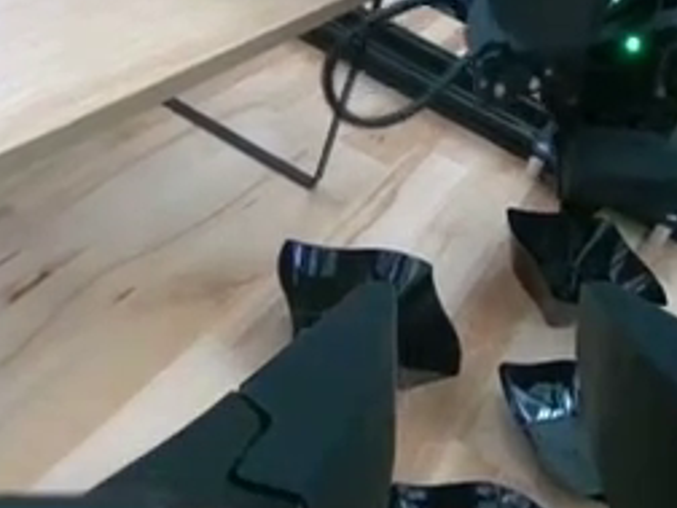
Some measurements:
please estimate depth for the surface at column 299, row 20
41.6 cm
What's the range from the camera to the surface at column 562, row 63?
44.7 cm
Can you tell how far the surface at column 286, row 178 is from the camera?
57.1 cm
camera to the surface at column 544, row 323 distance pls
53.0 cm
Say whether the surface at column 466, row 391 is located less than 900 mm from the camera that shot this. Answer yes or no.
yes
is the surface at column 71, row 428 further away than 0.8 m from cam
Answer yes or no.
no
